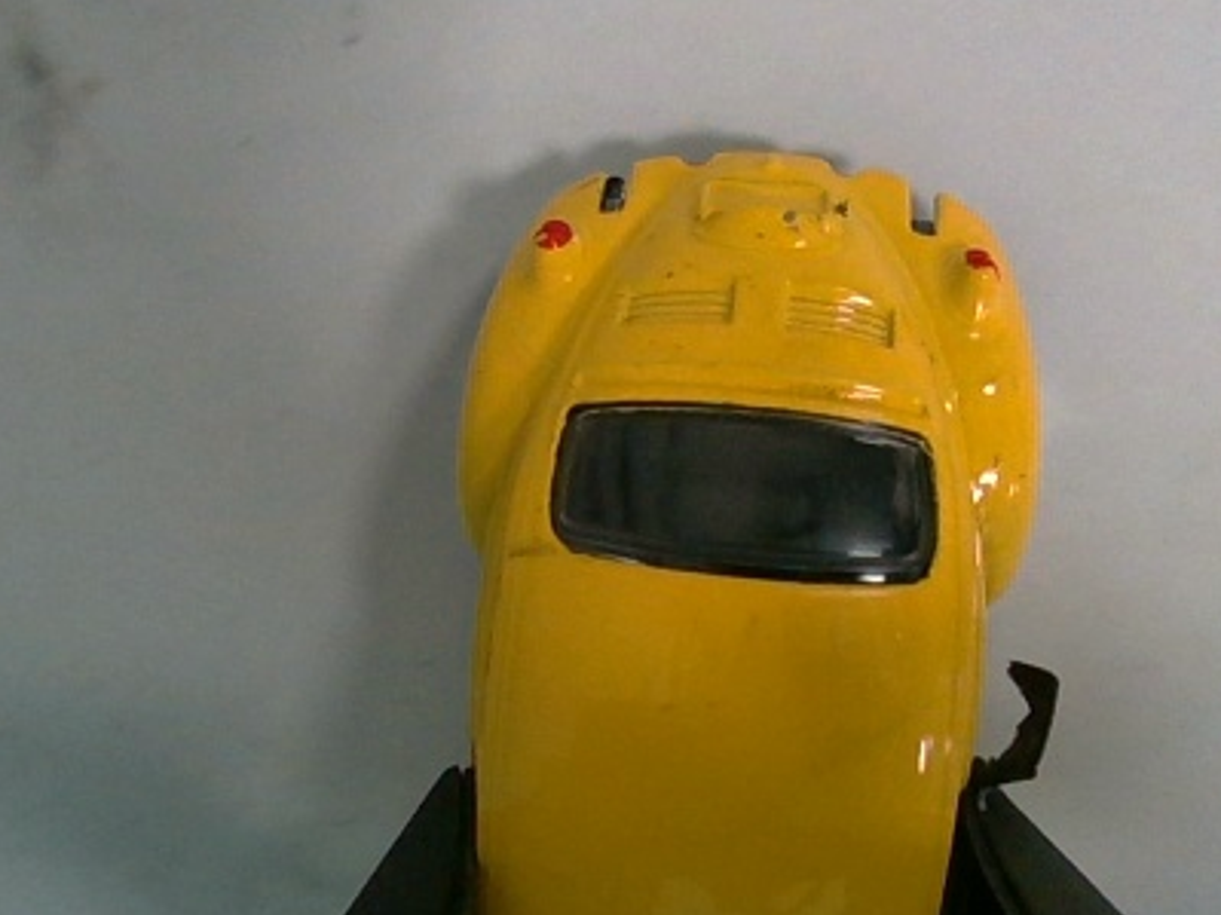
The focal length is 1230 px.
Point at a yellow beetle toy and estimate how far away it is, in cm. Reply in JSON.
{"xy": [735, 693], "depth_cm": 7.8}
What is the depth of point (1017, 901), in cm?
8.0
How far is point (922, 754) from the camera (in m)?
0.079
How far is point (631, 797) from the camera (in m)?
0.080
